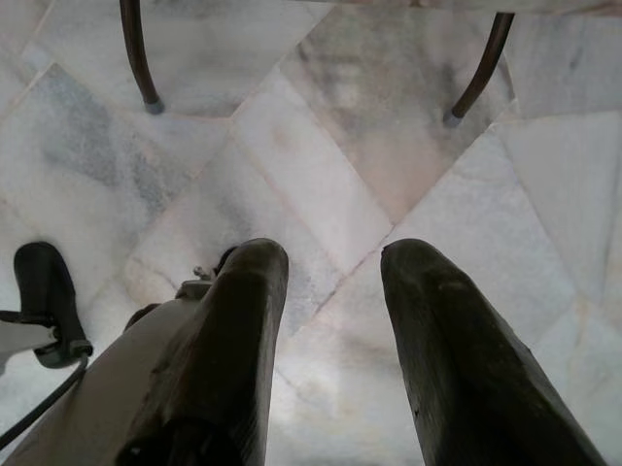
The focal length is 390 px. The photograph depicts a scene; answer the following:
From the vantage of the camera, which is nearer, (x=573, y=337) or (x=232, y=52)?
(x=232, y=52)

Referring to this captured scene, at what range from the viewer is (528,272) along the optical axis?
26.92 inches

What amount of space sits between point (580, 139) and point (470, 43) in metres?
0.252

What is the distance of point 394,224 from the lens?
65.8 centimetres

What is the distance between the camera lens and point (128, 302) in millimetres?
629

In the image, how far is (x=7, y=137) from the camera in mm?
597

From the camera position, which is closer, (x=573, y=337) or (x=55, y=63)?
(x=55, y=63)

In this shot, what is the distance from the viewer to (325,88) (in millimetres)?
633

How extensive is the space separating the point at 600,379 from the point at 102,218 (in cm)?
91.4

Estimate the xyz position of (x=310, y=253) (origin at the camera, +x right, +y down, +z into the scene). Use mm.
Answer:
(2, 41, 652)

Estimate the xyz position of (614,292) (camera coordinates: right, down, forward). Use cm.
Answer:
(55.1, 11.5, 70.0)

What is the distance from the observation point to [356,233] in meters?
0.655

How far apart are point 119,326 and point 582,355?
2.665ft

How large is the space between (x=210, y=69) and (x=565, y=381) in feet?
2.702

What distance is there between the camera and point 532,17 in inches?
25.30

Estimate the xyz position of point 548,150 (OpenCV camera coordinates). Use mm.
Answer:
(410, -134, 664)

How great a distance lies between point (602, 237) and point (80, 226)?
88.4cm

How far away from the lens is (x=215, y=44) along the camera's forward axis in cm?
61.4

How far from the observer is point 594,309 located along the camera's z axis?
2.296 feet

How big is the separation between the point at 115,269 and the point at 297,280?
11.55 inches

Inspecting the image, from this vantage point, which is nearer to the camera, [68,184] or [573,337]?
[68,184]
